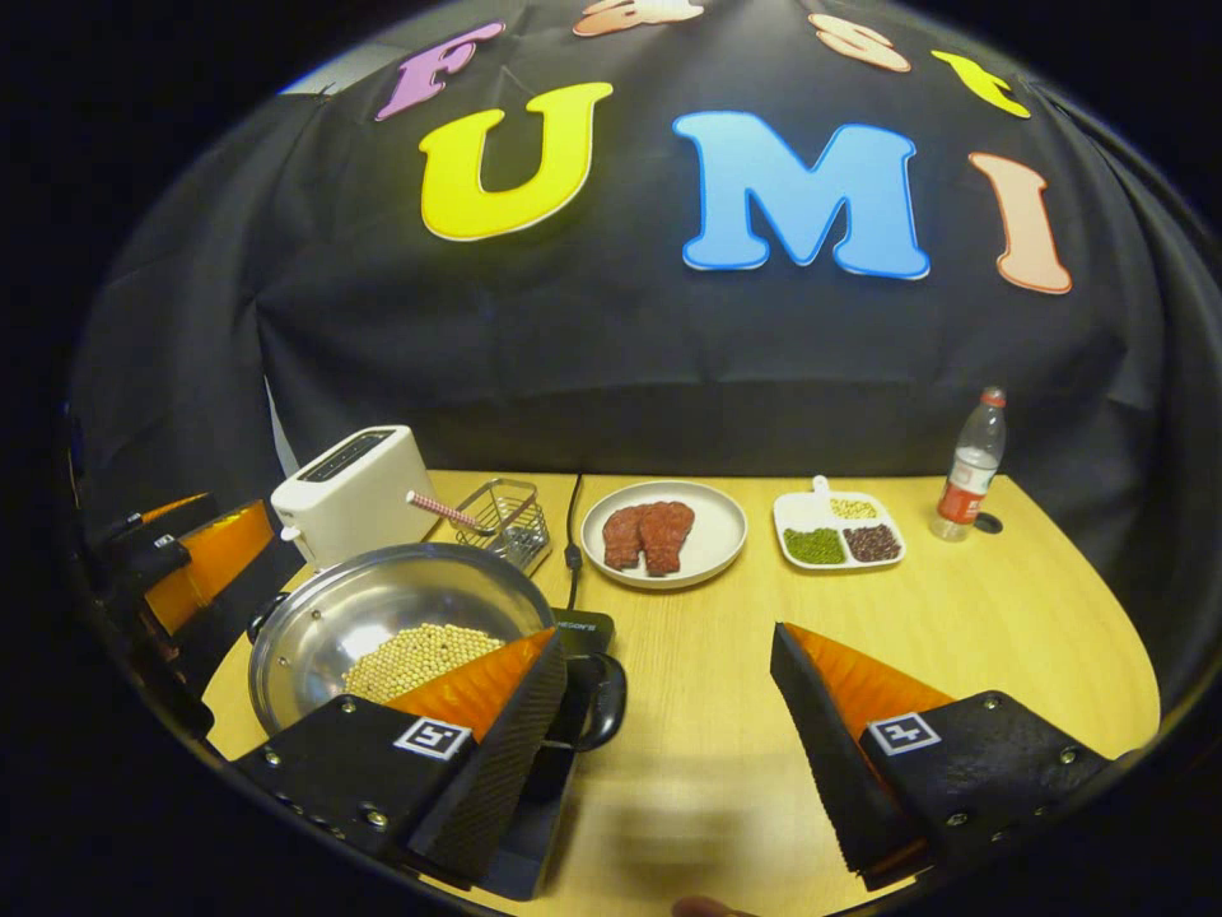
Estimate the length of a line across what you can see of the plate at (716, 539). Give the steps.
True span ≈ 20.4 cm
Edge pixels: (581, 534), (745, 534)
Apparent span = 745 − 581 = 164 px
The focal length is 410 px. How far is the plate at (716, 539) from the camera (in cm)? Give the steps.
Distance from the camera = focal length × true span / apparent span = 410 × 20.4 / 164 = 51.0 cm
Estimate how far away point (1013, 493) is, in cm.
50.9
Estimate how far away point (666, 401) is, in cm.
58.0
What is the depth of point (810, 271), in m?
0.45
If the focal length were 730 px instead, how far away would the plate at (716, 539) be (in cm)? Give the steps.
Distance from the camera = focal length × true span / apparent span = 730 × 20.4 / 164 = 90.8 cm
